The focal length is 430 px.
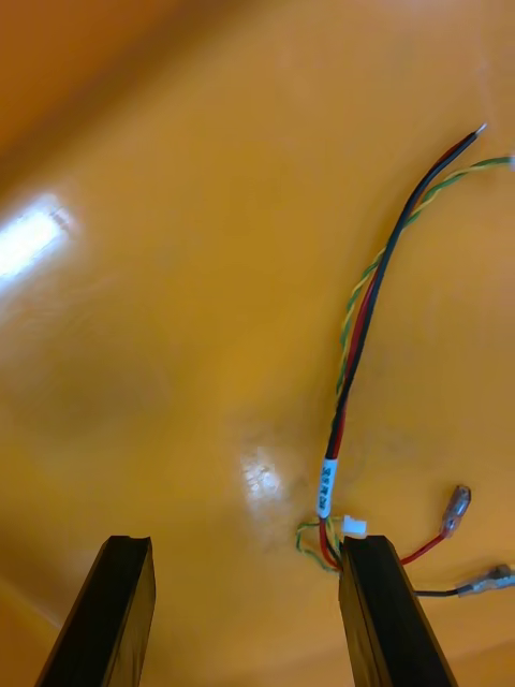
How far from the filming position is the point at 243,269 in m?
0.120

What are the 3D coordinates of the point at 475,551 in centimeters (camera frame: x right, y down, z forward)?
(8.9, 8.1, 16.4)

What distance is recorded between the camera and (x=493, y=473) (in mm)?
149

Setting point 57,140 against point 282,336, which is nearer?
point 57,140

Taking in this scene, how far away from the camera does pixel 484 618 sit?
0.179m

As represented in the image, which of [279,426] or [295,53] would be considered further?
[279,426]

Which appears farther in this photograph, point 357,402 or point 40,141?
point 357,402

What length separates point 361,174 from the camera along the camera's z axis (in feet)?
0.359

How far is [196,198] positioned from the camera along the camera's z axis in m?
0.112

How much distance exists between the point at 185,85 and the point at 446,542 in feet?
0.582

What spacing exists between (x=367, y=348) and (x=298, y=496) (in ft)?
0.202

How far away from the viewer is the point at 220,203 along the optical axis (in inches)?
4.43

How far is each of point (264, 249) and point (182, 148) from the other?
0.109ft

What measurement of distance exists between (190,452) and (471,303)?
0.101 metres

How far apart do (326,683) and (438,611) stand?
69 mm

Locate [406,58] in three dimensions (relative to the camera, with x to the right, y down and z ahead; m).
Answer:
(0.037, -0.067, 0.099)

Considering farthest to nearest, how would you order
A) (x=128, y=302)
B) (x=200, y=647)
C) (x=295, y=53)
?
(x=200, y=647) > (x=128, y=302) > (x=295, y=53)

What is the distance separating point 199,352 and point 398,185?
73mm

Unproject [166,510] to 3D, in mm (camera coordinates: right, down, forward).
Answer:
(-30, 62, 156)

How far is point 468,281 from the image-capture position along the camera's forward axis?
0.121 meters

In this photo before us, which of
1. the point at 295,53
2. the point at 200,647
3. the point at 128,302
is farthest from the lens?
the point at 200,647

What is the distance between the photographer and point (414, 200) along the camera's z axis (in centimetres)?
11.1

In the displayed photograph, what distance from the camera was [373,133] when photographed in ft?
0.347
